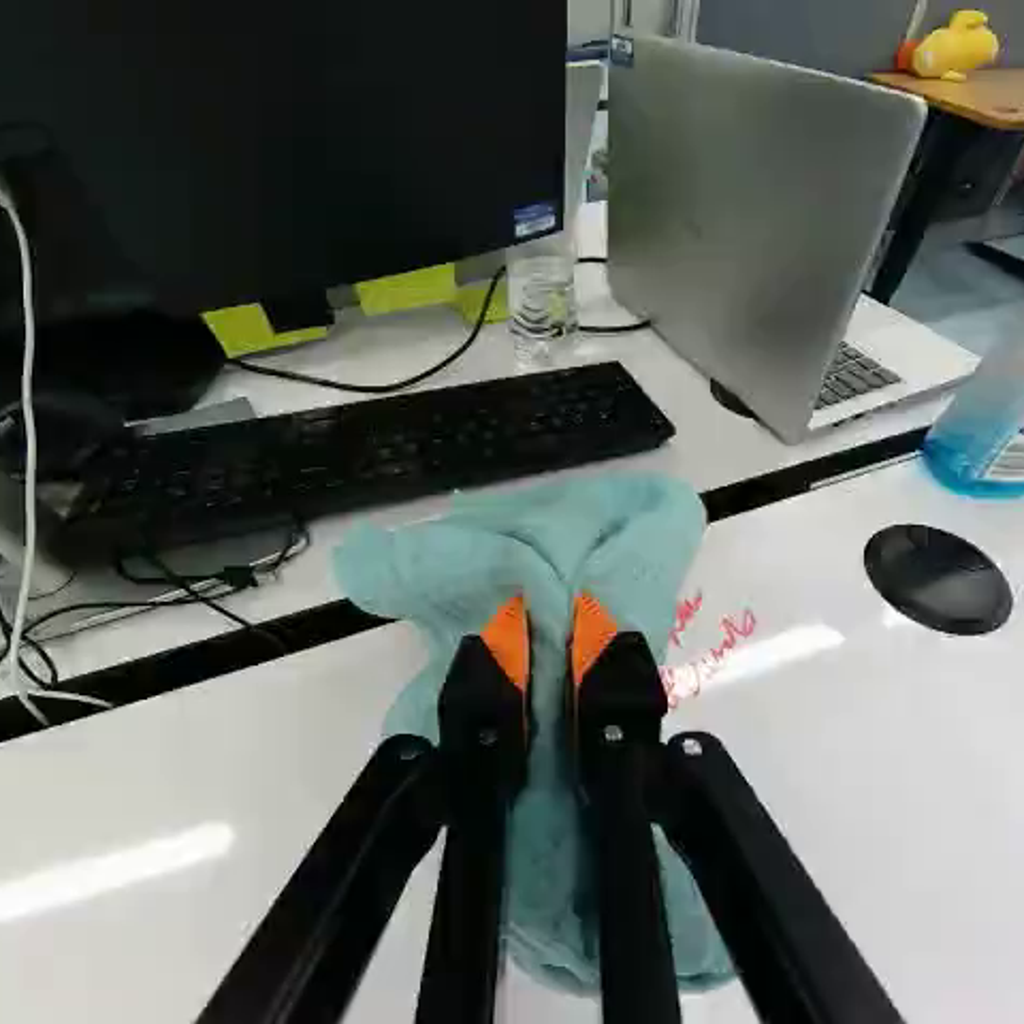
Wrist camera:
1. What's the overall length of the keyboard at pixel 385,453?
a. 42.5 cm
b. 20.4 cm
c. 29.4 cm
a
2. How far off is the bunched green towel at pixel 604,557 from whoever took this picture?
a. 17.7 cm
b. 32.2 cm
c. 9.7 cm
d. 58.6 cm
a
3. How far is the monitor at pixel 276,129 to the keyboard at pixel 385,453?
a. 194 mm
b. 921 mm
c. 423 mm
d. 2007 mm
a
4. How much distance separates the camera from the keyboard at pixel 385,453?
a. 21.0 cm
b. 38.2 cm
b
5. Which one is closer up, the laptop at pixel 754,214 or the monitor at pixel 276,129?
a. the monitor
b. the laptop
a
